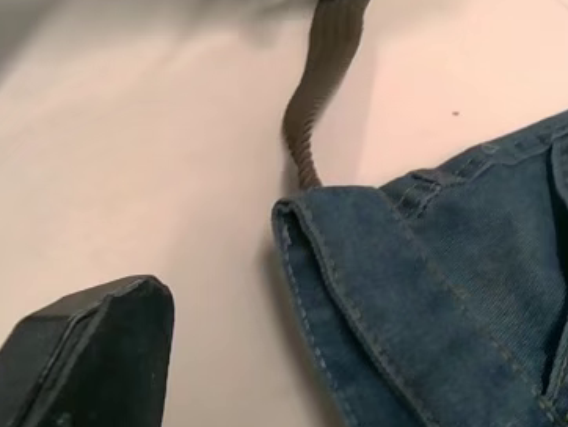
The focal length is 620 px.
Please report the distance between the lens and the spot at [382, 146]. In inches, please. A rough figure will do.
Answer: About 10 inches
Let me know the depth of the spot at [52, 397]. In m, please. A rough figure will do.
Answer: About 0.06 metres
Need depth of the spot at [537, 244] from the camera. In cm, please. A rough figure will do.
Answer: About 21 centimetres
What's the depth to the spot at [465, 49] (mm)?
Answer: About 307 millimetres
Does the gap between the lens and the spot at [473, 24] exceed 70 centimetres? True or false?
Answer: False
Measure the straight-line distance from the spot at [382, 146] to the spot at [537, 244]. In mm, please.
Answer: About 81 millimetres
